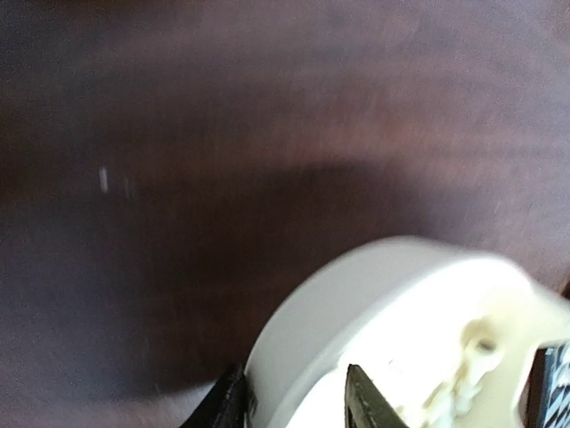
Next, the distance between the surface at (82,114) and the surface at (124,71). Give it in metres.
=> That's roughly 0.02m.
Depth of the surface at (80,384) from the viewer in metres?
=> About 0.08m.
Has the surface at (139,235) got more than 0.2m of space between it and the camera? (yes/no)
=> no
For this image, determine the depth of the surface at (198,382). Give it in metres.
=> Roughly 0.09m.
Between the surface at (89,366) and the surface at (80,384), how far is it in metres?
=> 0.01m or so.
